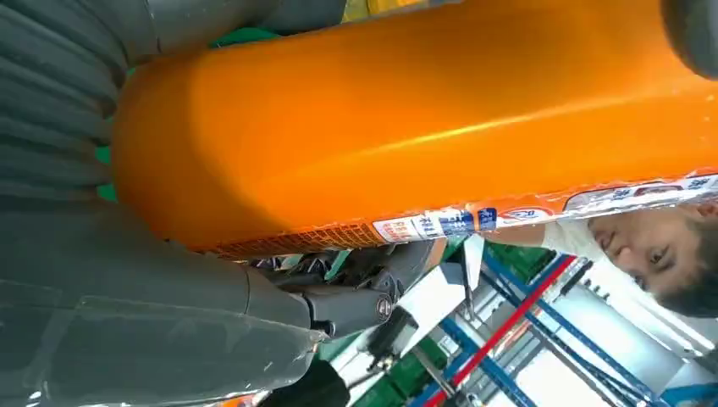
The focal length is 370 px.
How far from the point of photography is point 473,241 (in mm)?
916

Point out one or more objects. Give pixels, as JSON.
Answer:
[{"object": "bottle", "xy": [424, 119]}]

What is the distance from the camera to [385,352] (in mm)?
860

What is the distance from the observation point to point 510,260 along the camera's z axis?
8.268 feet

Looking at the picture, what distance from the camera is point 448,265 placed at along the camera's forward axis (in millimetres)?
883
